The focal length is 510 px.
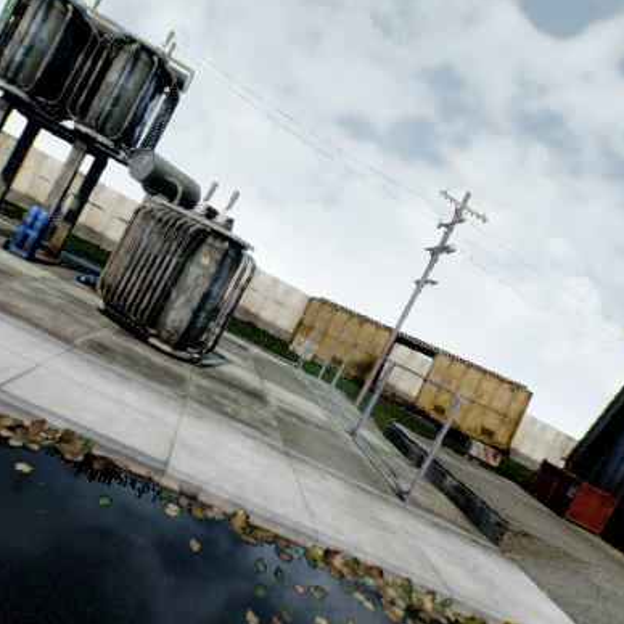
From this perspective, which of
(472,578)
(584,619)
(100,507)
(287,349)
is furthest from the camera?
(287,349)

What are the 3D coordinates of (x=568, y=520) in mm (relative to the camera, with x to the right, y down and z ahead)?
(7394, 6043, 14766)

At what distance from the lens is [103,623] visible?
3.14 m

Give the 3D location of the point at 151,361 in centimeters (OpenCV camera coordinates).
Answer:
(-306, 96, 975)

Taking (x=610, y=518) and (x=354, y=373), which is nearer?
(x=610, y=518)

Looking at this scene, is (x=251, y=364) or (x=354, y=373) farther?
(x=354, y=373)

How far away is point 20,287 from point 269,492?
23.2 feet

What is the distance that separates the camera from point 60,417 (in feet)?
17.2

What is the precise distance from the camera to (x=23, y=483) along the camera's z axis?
4.15 metres

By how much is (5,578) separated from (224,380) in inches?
333

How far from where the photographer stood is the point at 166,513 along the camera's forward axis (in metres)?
4.86

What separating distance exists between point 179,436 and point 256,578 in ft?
7.87

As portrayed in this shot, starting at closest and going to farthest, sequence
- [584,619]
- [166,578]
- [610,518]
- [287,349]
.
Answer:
[166,578] → [584,619] → [610,518] → [287,349]

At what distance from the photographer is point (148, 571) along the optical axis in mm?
3866

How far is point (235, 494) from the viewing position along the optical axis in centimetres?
561

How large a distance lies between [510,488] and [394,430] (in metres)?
3.75

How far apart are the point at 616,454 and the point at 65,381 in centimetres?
1597

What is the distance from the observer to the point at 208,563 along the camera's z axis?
4.39 meters

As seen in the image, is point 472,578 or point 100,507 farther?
point 472,578

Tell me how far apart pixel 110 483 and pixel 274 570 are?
5.86 ft

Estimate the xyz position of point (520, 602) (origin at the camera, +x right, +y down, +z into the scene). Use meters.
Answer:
(2.88, 4.04, 7.05)

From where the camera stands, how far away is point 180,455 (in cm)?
588

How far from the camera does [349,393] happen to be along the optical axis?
78.5ft
